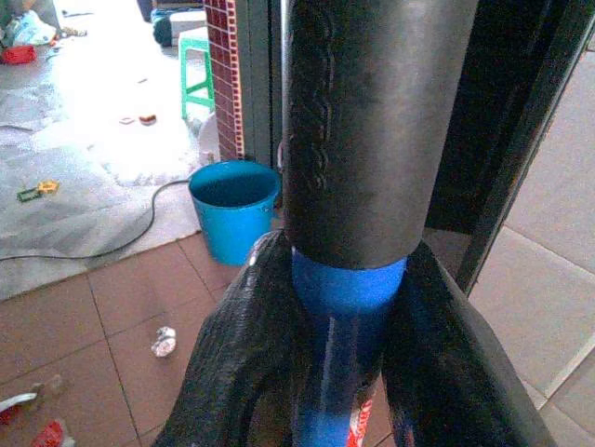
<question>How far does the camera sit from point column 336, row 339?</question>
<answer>Estimated at 72 millimeters.</answer>
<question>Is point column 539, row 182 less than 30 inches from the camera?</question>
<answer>yes</answer>
